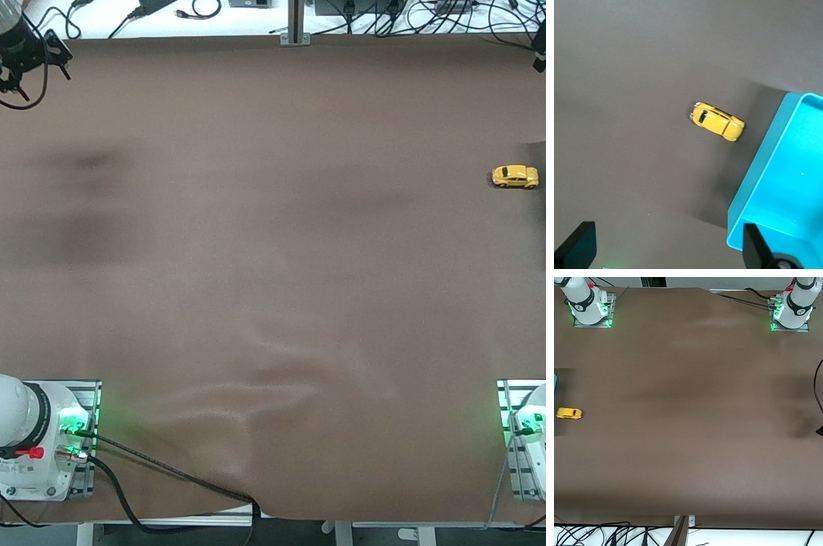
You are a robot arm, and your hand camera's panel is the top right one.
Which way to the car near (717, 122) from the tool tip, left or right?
Right
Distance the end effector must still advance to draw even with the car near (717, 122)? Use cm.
33.4 cm
